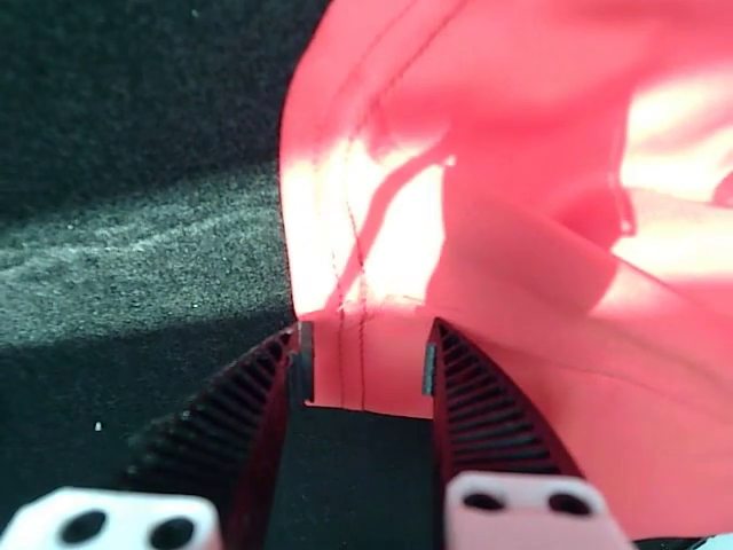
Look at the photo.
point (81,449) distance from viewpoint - 18.3 centimeters
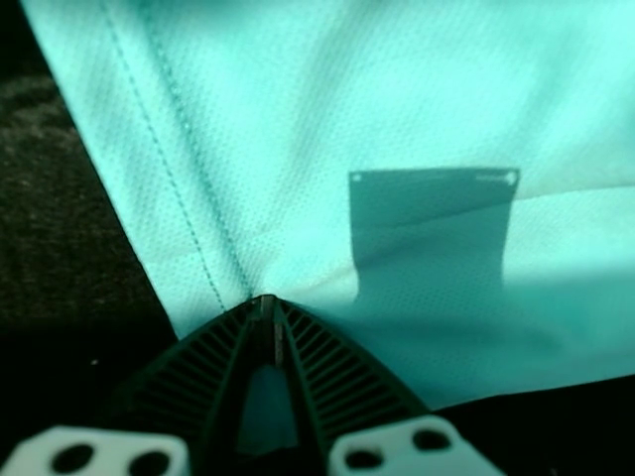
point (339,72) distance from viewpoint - 10.9 centimeters
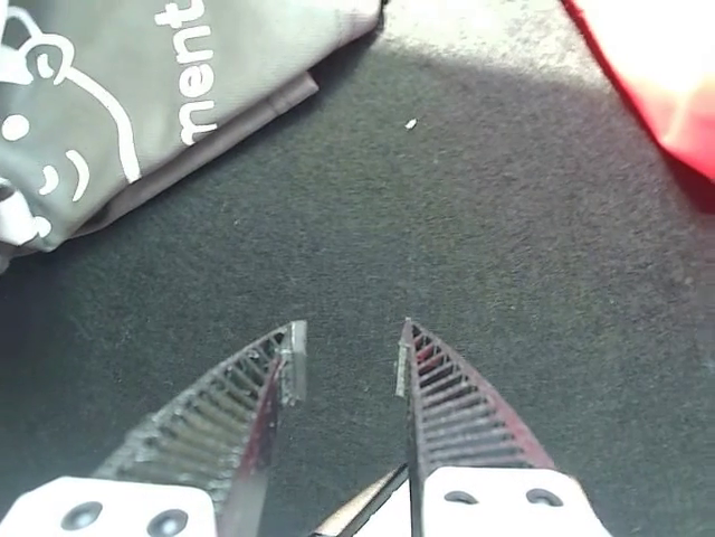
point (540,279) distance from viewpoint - 20.6 centimeters
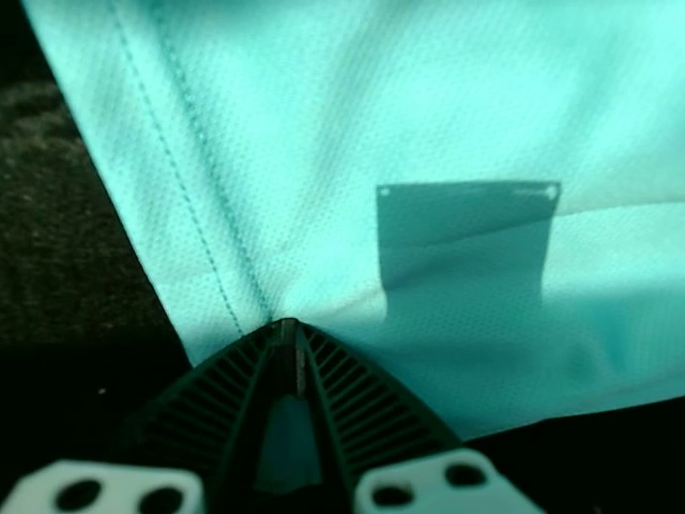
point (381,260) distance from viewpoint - 12.4 centimeters
